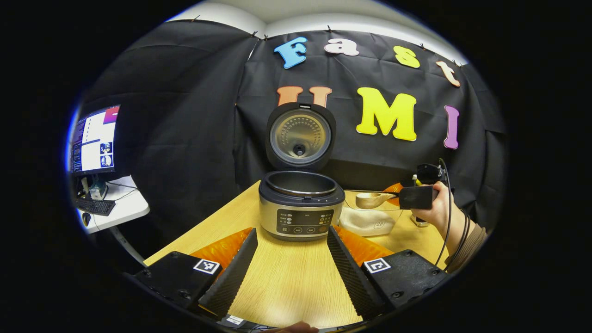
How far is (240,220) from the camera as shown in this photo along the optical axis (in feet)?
1.26

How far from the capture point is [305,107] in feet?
1.25

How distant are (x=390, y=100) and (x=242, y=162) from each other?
938 millimetres

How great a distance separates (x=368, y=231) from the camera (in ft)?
1.03

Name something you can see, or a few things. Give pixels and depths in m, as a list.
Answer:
- table (286, 277): 0.193 m
- cooker (300, 206): 0.263 m
- rice container (368, 220): 0.318 m

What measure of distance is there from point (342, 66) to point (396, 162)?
66.8 centimetres

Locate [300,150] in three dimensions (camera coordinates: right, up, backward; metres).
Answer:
(0.017, 0.063, -0.456)

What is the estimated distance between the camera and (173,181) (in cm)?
60.2

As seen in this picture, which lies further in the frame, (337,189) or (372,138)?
(372,138)

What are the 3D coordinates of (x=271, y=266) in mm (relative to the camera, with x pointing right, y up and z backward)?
(-46, -215, -221)

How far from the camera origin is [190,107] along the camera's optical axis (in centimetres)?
58.6

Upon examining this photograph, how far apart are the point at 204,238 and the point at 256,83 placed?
0.94 m

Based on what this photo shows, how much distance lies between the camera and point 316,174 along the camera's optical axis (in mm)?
444

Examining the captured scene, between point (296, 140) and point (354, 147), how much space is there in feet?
1.24

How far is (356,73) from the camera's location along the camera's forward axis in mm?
586

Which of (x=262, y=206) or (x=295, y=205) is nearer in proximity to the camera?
(x=295, y=205)

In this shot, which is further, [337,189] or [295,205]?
[337,189]

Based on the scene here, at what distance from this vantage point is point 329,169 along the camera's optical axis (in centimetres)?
75.0
